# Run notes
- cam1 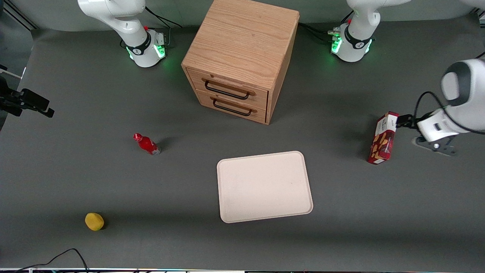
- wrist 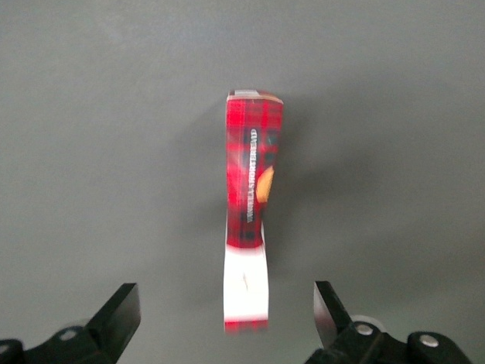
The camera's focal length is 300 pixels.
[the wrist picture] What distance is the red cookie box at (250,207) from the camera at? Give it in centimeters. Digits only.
24.5
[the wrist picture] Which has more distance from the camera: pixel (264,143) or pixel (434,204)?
pixel (434,204)
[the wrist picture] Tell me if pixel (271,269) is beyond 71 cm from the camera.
No.
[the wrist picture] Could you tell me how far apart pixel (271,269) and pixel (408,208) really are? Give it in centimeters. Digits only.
18.1
